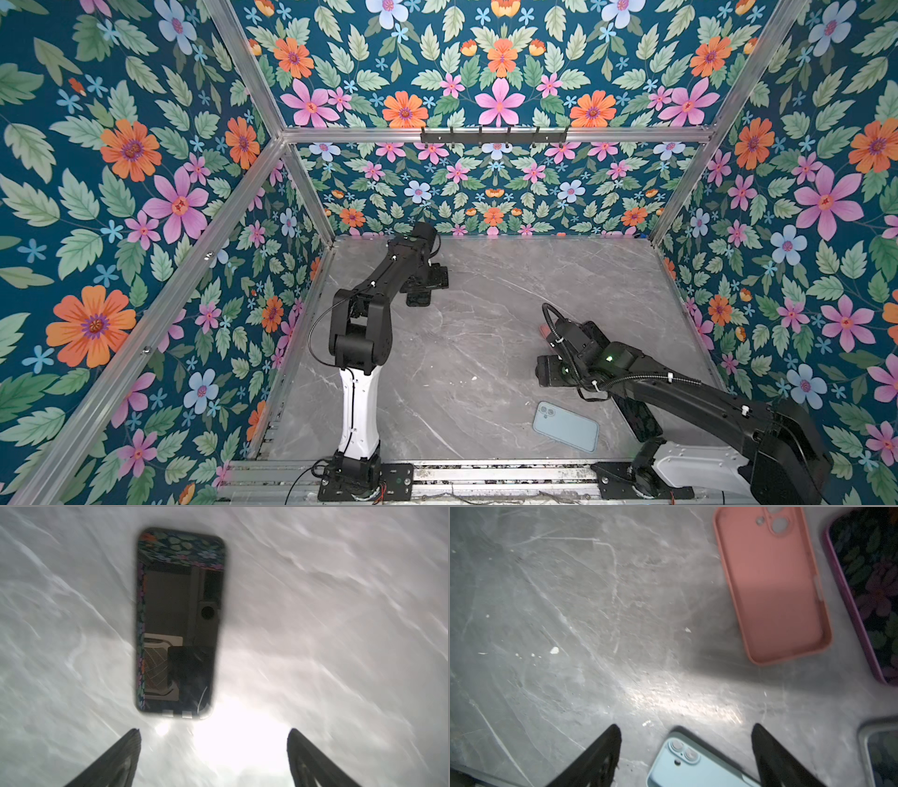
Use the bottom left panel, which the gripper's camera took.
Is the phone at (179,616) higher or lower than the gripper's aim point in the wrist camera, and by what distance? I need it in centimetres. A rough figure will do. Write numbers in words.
five centimetres up
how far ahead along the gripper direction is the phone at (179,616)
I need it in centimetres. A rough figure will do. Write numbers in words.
eight centimetres
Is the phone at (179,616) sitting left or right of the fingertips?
left
